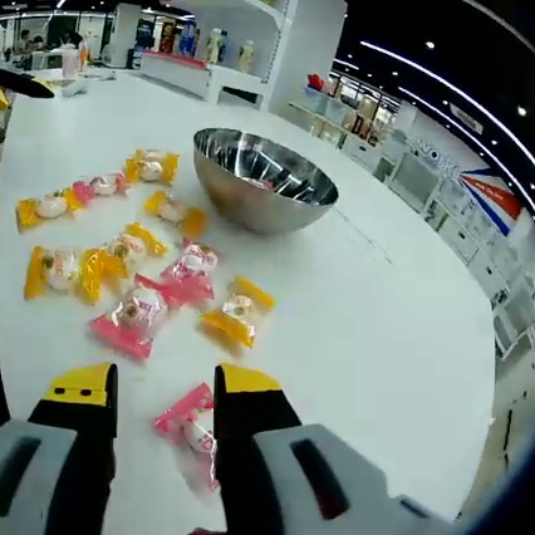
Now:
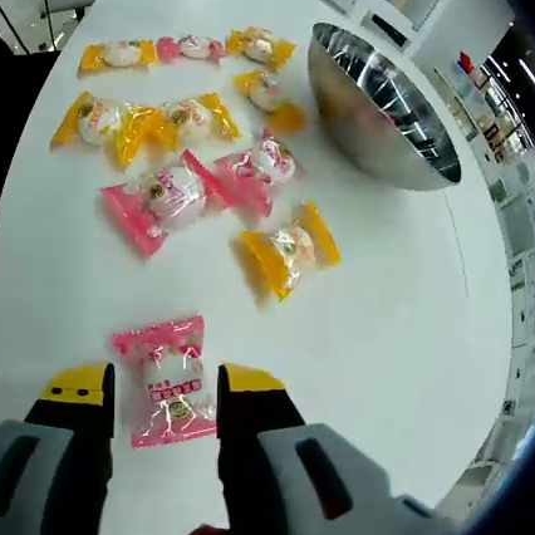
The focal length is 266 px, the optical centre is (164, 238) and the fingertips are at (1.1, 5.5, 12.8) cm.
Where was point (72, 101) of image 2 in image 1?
[28, 256]
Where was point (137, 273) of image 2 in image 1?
[143, 374]
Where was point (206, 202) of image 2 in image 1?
[168, 306]
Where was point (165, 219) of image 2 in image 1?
[145, 329]
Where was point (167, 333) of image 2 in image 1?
[189, 402]
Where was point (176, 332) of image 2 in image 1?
[194, 398]
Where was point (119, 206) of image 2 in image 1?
[109, 332]
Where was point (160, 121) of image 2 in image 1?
[106, 257]
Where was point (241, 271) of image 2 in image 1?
[213, 342]
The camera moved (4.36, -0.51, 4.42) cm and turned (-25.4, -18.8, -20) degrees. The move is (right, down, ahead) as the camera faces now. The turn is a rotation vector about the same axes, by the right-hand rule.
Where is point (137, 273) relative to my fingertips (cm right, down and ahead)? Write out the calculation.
Same point in image 1: (143, 374)
Lens distortion: too large to triangulate
Depth by eye ≈ 15.6 cm
Right of the camera = (x - centre x) × depth / focal length = (137 - 164) × 15.6 / 266 = -1.6 cm
Down from the camera = (y - centre y) × depth / focal length = (273 - 238) × 15.6 / 266 = 2.1 cm
Offset = (right, down, depth) - fingertips = (-1.6, 2.1, 15.6) - (1.1, 5.5, 12.8) = (-2.7, -3.4, 2.8) cm
Between the fingers? no
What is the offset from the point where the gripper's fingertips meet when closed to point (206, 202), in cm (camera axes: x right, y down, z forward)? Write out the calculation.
Same point in image 1: (168, 306)
Lens distortion: small
Without the rotation = (168, 306) rotated by (25.4, 18.8, 20) degrees = (254, 201)
Parallax in x = 254 - 206 = 48 px
Pixels from centre = 254 - 164 = 90 px
Depth = (focal length × move right - pixels from centre × move ahead) / parallax = (266 × 4.36 - 90 × 4.42) / 48 = (1159.76 - 397.8) / 48 = 761.96 / 48 = 15.9 cm
Right of the camera = (x - centre x) × depth / focal length = (206 - 164) × 15.9 / 266 = 2.5 cm
Down from the camera = (y - centre y) × depth / focal length = (202 - 238) × 15.9 / 266 = -2.2 cm
Offset = (right, down, depth) - fingertips = (2.5, -2.2, 15.9) - (1.1, 5.5, 12.8) = (1.4, -7.7, 3.1) cm
Between the fingers? no
